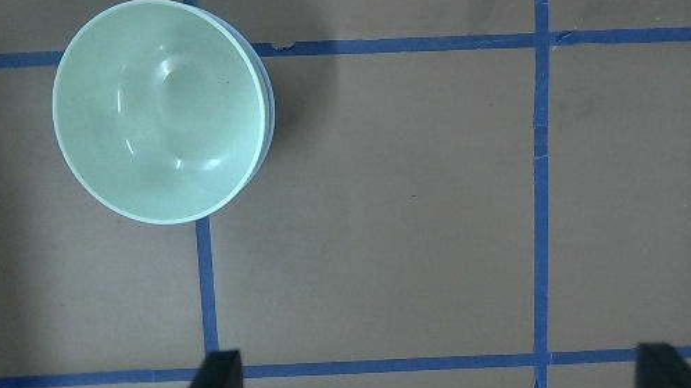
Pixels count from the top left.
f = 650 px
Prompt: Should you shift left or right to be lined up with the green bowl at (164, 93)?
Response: left

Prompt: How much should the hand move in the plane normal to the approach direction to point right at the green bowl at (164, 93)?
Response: left 16.6 cm and up 5.0 cm

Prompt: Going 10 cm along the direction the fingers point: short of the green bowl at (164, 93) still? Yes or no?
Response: yes

